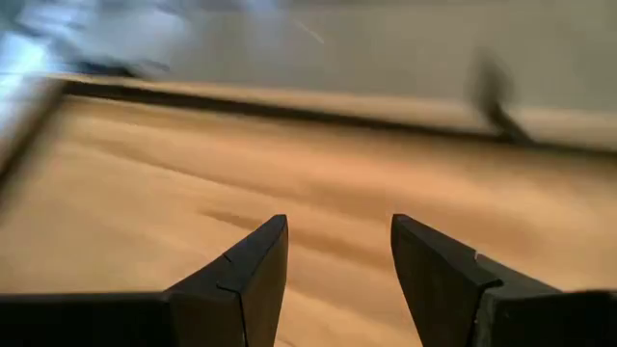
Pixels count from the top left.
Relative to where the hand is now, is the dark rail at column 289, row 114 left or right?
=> Left.
